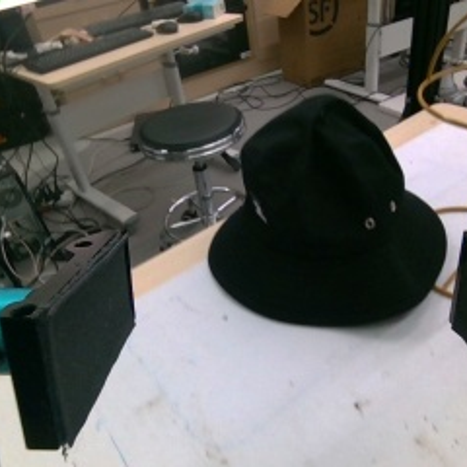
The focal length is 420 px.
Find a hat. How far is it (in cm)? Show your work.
Pixel: (320, 213)
Edge pixels: (251, 135), (375, 321)
Span in pixels = √((375 − 251)² + (321 − 135)²) = 224 px
Actual span ≈ 22.3 cm
Depth = focal length × actual span / span in pixels = 420 × 22.3 / 224 = 41.8 cm
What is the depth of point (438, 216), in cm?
51.8
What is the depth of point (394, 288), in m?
0.396
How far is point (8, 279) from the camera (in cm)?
140.6
